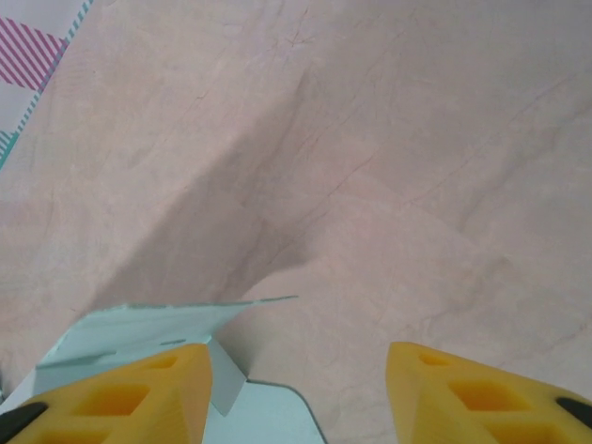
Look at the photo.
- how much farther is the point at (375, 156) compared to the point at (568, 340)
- 48 millimeters, approximately.
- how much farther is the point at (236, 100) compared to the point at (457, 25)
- 81 millimeters, approximately.
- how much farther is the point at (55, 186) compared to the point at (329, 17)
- 200 millimeters, approximately.
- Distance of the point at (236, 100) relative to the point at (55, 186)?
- ~285 millimeters
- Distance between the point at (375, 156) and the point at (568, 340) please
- Somewhere around 119 millimeters.
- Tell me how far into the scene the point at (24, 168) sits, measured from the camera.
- Around 466 millimeters.
